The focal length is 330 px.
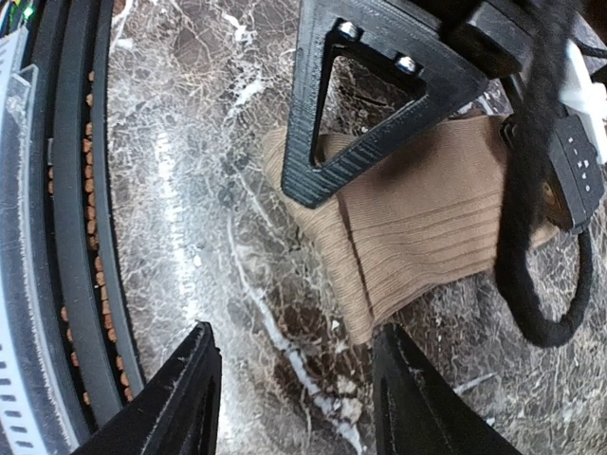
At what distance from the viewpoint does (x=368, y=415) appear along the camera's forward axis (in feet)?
0.462

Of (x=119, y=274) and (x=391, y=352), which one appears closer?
(x=391, y=352)

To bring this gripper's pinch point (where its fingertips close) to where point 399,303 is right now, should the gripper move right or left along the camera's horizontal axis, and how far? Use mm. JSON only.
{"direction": "right", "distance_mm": 45}

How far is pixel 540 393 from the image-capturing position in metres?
0.143

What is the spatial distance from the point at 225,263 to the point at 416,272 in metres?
0.087

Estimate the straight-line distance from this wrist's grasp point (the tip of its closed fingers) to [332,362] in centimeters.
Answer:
7.4

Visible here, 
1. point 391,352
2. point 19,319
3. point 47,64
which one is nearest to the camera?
point 391,352

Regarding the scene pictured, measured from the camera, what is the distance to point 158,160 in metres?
0.154

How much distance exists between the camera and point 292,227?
0.497 feet

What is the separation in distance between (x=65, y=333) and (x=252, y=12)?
8.44 inches

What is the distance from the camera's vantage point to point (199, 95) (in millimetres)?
159

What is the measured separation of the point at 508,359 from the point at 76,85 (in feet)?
1.000

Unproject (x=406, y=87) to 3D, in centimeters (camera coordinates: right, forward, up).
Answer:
(4.3, 11.1, 5.4)

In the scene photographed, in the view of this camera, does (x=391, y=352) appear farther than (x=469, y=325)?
No

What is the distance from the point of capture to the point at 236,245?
0.491 feet

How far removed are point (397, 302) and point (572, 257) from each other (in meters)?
0.136

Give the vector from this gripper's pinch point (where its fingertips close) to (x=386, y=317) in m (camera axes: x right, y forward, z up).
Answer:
(0.039, 0.052, -0.008)

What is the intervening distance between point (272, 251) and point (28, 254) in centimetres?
14.1

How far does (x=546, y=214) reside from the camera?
0.399ft

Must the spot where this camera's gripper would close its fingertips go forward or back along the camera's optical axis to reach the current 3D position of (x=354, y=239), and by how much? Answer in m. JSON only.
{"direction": "forward", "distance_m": 0.055}

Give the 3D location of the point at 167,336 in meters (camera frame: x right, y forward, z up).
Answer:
(-0.061, 0.143, -0.052)

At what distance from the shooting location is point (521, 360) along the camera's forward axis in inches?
5.74

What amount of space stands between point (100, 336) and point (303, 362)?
0.105 meters

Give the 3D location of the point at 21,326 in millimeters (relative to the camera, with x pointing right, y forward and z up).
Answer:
(-156, 135, -56)

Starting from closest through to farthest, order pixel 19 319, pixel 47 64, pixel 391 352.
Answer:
pixel 391 352 → pixel 19 319 → pixel 47 64

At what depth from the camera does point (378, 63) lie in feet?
0.348
